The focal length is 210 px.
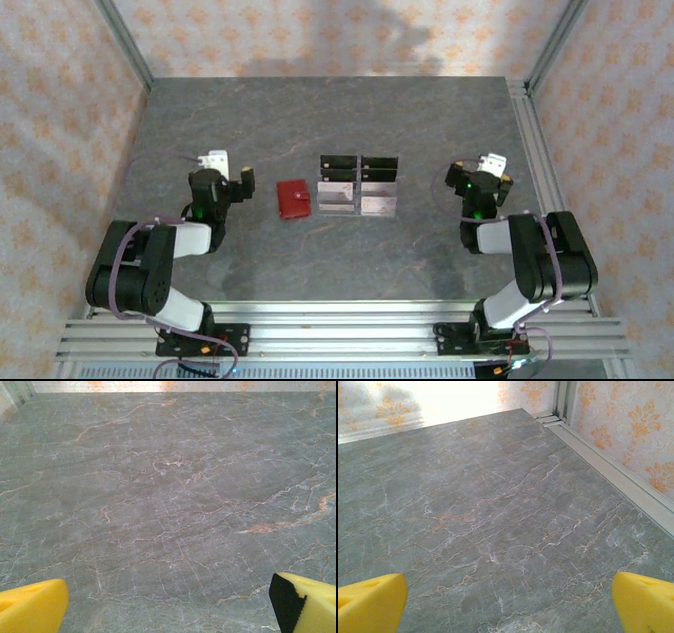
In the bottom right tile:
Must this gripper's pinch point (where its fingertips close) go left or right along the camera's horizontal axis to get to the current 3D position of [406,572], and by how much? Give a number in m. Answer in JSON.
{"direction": "left", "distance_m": 0.093}

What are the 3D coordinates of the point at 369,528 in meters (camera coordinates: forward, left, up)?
(0.227, 0.154, -0.026)

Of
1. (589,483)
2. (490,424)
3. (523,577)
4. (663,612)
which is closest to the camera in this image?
(663,612)

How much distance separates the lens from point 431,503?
250 millimetres

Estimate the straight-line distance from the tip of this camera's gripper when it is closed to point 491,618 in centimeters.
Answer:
8.2

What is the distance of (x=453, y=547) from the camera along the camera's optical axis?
8.02 inches

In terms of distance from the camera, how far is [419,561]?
0.194m

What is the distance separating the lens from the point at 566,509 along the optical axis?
0.762ft

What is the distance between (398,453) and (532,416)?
29.1 cm

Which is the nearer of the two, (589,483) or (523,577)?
(523,577)

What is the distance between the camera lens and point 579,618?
15.3 centimetres

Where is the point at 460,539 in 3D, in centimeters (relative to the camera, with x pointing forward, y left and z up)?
(21.0, 4.9, -3.5)

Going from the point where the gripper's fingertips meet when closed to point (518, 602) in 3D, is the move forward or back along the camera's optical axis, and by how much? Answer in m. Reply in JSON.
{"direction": "forward", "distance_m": 0.070}

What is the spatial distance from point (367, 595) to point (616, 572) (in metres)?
0.180

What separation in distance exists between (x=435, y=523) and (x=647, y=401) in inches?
13.19

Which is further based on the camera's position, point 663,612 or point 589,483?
point 589,483

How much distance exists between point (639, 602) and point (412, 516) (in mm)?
228

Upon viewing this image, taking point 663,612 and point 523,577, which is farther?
point 523,577

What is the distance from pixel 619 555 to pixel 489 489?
0.532 ft

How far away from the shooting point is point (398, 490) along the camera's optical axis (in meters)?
0.272

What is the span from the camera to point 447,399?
395mm

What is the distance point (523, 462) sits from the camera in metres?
0.302

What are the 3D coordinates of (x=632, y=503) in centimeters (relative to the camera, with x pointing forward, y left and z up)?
(23.4, -14.3, 0.3)

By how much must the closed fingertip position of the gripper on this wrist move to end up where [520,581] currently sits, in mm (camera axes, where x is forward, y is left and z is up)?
(82, -11, -30)

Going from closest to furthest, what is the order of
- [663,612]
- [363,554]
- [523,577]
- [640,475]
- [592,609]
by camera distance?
[663,612], [592,609], [523,577], [363,554], [640,475]

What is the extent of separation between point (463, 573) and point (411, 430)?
33.9 centimetres

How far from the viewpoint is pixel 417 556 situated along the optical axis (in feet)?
0.649
